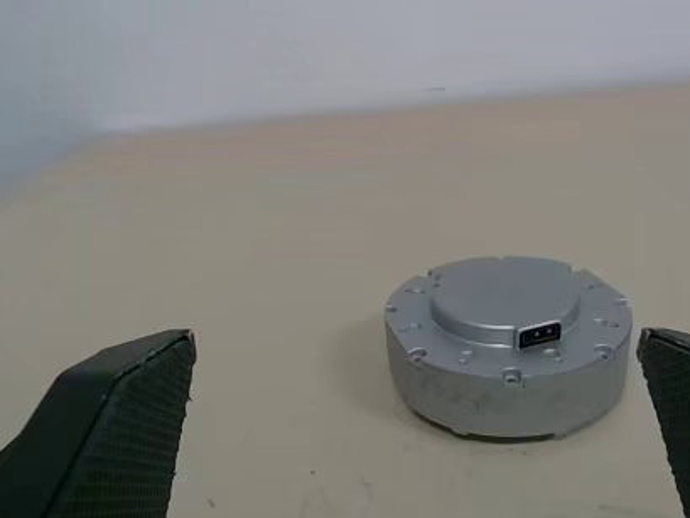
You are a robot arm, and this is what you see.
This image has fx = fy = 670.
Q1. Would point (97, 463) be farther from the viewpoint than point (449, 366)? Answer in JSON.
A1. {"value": false}

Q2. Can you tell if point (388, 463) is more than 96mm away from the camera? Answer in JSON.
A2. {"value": true}

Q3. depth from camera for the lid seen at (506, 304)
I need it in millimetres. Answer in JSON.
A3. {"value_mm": 226}

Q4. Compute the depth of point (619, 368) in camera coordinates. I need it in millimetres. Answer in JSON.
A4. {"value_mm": 218}

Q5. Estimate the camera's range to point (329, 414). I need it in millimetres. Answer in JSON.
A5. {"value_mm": 243}

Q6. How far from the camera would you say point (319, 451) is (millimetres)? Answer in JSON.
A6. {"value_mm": 226}

